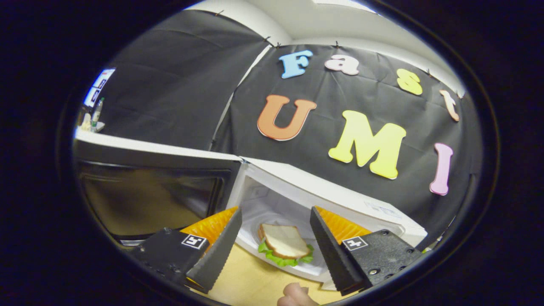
<question>Is pixel (324, 141) in excess of 80 centimetres from the lens? (yes/no)</question>
<answer>No.</answer>
<question>Estimate, in the real 3D scene, the distance from pixel (302, 72) to pixel (259, 236). Round it. Say it as you would aloud.</question>
<answer>Ninety-two centimetres.</answer>
<question>From where the camera sits, does pixel (369, 70) lie nearer than pixel (205, 216)? (yes/no)</question>
<answer>No.</answer>
<question>Camera distance of pixel (236, 130)? Round it. Say it as you would aloud.</question>
<answer>Seventy-four centimetres.</answer>
